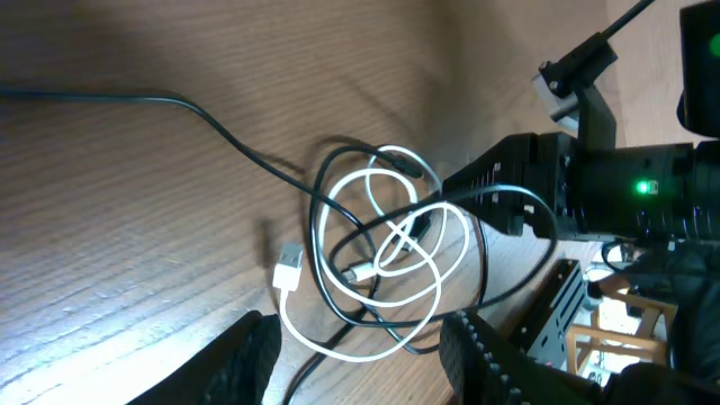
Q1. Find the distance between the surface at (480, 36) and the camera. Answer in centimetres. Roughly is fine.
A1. Roughly 37 centimetres

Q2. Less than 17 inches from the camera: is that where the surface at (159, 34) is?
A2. Yes

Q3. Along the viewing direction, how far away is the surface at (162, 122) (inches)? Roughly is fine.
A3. Roughly 7 inches

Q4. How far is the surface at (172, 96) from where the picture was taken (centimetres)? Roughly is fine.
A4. Roughly 18 centimetres

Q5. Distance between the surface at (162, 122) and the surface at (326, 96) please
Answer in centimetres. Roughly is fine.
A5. Roughly 10 centimetres

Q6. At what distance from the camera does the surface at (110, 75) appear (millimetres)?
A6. Roughly 165 millimetres

